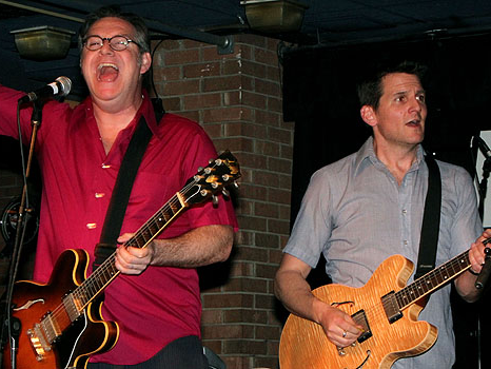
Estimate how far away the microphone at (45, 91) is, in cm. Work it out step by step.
Edge pixels: (24, 101), (69, 78)
Real span across the view ≈ 19.2 cm
Apparent span = √((69 - 24)² + (101 - 78)²) = 51 px
Focal length ≈ 1000 px
Distance from the camera = focal length · real span / apparent span = 1000 · 19.2 / 51 = 376.5 cm
